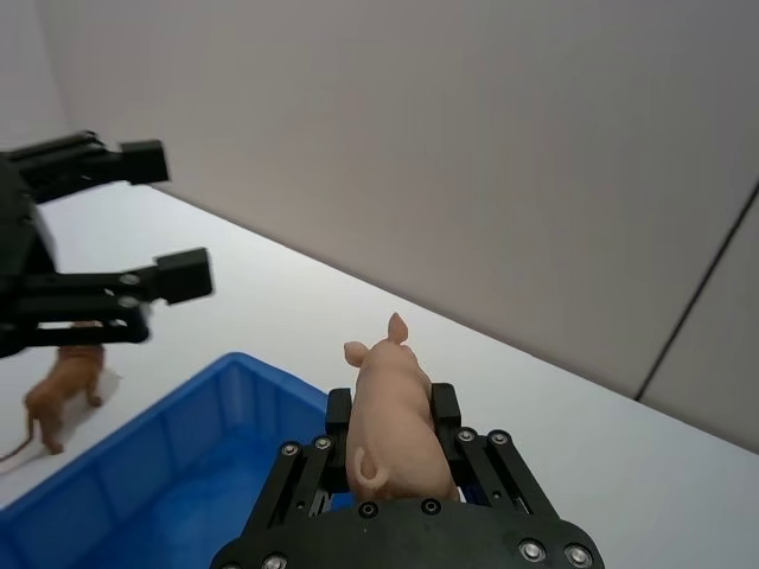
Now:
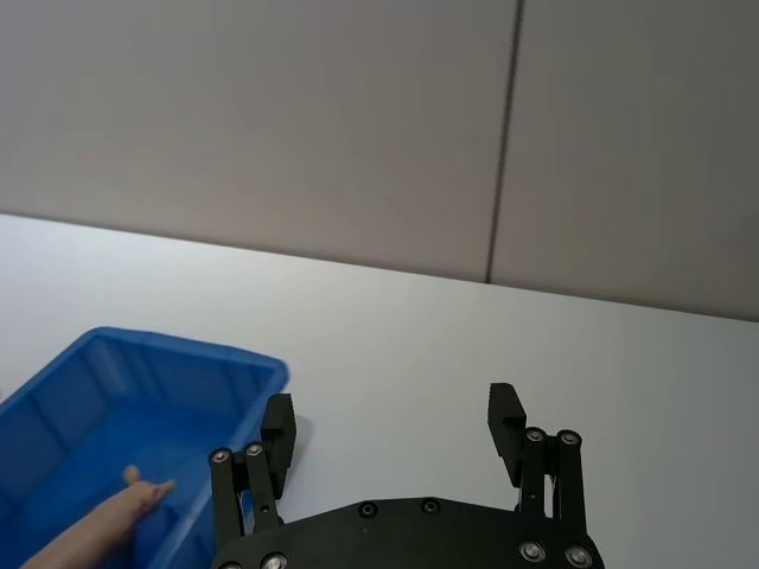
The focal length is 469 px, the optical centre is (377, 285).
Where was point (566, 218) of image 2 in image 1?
out of view
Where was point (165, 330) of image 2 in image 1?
[285, 358]
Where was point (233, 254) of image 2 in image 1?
[361, 290]
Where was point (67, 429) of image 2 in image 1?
[182, 452]
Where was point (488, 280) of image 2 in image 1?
[636, 398]
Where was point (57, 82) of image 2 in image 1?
[245, 85]
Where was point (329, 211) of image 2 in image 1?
[477, 276]
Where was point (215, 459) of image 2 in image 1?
on the gripper
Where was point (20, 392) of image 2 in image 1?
[156, 409]
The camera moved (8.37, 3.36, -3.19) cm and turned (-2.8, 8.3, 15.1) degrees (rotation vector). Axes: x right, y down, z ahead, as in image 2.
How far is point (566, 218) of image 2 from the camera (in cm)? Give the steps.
In image 1: out of view, so can't triangulate
Estimated depth ≈ 47.4 cm
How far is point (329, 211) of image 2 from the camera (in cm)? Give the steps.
In image 1: (477, 276)
Lens distortion: small
Corrected for the turn = (477, 276) rotated by (2.8, -8.3, -15.1) degrees = (400, 237)
Disparity in x = 400 - 329 = 71 px
Pixels from centre = 400 - 377 = 23 px
Depth = (focal length × move right - pixels from centre × move ahead) / disparity = (469 × 8.37 - 23 × (-3.19)) / 71 = (3925.53 - (-73.37)) / 71 = 3998.9 / 71 = 56.3 cm
